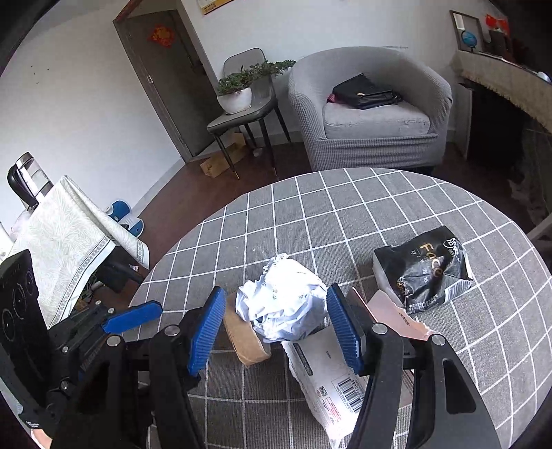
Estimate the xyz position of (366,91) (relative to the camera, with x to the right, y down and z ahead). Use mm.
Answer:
(449, -696, 802)

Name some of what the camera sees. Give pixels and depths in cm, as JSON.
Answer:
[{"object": "bag", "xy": [424, 269], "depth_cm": 11.7}, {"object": "armchair", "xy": [373, 114], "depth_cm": 71.8}, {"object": "paper wad", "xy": [286, 304], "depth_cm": 11.8}]

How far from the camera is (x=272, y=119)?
57.52 inches

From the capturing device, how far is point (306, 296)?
0.123m

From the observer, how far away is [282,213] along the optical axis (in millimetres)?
232

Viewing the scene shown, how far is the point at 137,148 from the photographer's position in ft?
5.274

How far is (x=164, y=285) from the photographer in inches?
8.41

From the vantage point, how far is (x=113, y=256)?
62.2 centimetres

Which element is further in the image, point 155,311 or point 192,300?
point 192,300

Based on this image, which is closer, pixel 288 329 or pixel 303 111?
pixel 288 329

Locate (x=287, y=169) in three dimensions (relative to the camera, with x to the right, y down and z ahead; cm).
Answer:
(7.8, -40.5, 130.9)

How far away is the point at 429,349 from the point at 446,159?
138.7cm

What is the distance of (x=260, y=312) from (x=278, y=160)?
1.431 m

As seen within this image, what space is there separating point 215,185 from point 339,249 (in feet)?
4.787

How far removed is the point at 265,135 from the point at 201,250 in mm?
1064

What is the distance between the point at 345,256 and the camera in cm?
17.0

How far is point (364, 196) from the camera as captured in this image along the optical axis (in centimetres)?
21.0

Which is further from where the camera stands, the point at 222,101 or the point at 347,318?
the point at 222,101
